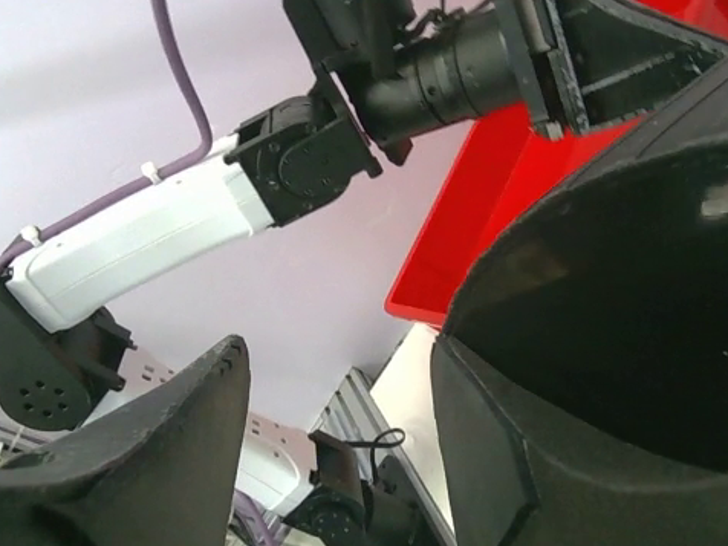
Locate any container and estimate the distance from the camera (cm).

column 681, row 288, 12cm

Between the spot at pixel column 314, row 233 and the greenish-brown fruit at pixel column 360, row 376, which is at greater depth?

not visible

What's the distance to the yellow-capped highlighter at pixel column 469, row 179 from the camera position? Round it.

yellow-capped highlighter not visible

